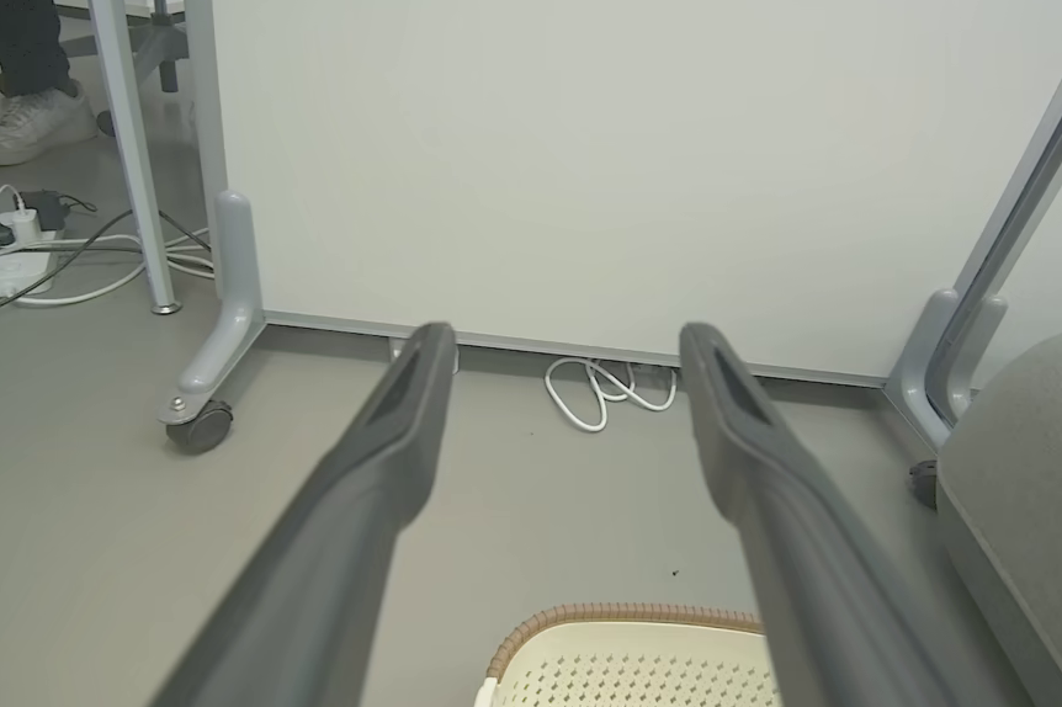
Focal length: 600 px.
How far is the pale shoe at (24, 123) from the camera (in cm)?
129.4
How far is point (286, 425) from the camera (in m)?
0.743
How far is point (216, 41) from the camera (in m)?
0.634
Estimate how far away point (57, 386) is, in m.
0.731
